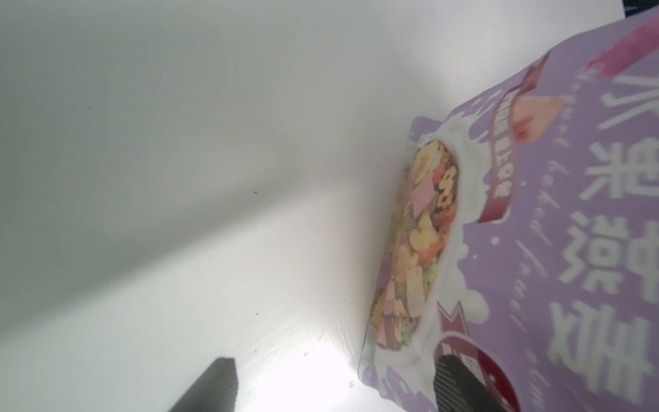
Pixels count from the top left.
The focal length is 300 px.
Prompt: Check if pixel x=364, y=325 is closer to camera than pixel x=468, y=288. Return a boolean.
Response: False

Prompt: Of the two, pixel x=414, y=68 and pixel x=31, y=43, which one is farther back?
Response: pixel x=414, y=68

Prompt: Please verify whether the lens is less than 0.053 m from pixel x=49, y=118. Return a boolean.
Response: False

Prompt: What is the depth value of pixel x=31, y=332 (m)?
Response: 0.125

